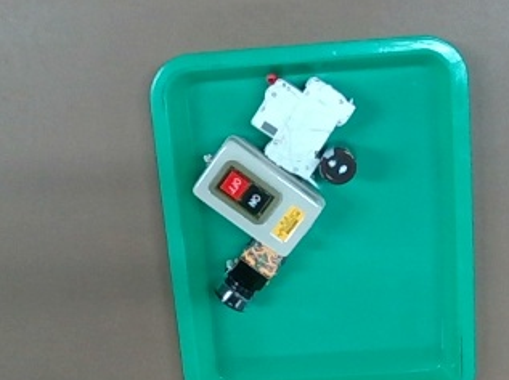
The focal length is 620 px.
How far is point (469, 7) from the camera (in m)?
0.52
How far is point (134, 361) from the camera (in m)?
0.59
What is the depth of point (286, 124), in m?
0.51
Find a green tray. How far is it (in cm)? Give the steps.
Pixel: (362, 326)
Edges: (167, 238), (470, 219)
Span in pixels = √((470 − 167)² + (238 − 219)²) = 304 px
Physical span ≈ 26.0 cm
Depth = focal length × physical span ÷ span in pixels = 620 × 26.0 ÷ 304 = 53.0 cm
